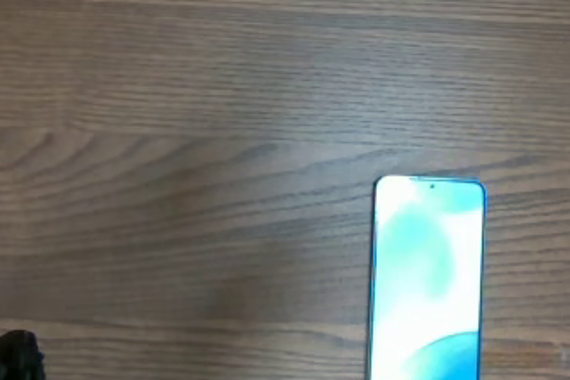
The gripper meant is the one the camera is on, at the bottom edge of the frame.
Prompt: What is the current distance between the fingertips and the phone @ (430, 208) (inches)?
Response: Approximately 11.4 in.

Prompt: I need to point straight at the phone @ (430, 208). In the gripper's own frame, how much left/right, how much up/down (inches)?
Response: Right: 3.0 in, then down: 4.7 in.

